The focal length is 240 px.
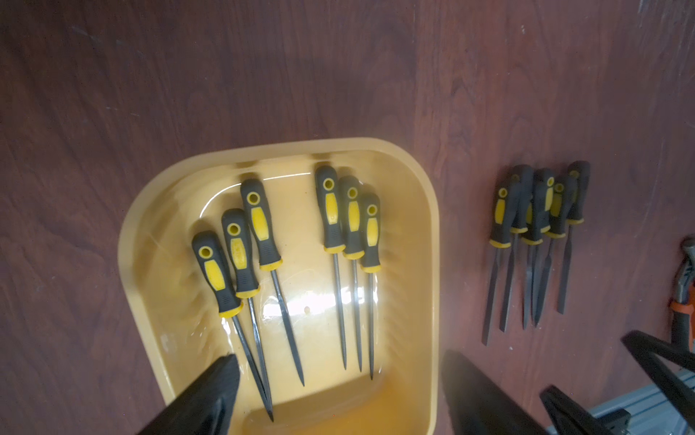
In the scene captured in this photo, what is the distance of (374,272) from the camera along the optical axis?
0.221 m

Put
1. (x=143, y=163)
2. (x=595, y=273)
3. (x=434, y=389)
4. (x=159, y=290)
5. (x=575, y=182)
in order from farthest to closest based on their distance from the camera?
(x=595, y=273), (x=575, y=182), (x=434, y=389), (x=143, y=163), (x=159, y=290)

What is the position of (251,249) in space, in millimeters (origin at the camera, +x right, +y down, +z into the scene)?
(-66, 19, 177)

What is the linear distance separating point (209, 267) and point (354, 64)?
16.8 cm

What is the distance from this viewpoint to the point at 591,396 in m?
0.382

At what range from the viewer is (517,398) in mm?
329

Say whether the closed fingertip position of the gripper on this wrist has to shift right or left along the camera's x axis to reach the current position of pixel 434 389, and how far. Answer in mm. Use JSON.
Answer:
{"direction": "right", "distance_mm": 68}

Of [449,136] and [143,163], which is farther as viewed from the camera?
[449,136]

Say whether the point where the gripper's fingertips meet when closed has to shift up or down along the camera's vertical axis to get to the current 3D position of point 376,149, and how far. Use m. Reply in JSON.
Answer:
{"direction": "up", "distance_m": 0.086}

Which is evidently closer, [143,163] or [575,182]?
[143,163]

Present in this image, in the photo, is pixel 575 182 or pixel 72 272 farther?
pixel 575 182

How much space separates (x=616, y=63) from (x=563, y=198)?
13.5 cm

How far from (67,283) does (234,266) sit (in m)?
0.107

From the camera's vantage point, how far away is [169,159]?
16.0 cm

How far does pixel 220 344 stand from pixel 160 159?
13.3 cm

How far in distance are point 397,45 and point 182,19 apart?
14.2 cm

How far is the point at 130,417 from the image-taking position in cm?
19.3

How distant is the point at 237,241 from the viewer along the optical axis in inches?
6.56

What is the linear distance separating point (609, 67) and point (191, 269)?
0.412m

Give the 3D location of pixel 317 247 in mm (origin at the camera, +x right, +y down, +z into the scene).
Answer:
(-21, 19, 201)

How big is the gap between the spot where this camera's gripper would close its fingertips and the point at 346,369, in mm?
162

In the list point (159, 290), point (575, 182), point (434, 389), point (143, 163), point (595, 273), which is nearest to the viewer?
point (159, 290)

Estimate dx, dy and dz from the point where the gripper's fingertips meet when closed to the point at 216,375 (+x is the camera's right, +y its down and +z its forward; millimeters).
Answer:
(-41, -4, -17)

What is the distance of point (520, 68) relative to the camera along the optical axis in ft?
0.703

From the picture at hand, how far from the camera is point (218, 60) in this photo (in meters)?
0.154

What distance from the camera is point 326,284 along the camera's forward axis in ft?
0.691

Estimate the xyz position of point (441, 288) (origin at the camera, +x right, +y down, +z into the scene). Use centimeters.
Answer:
(10.0, 6.2, 24.8)
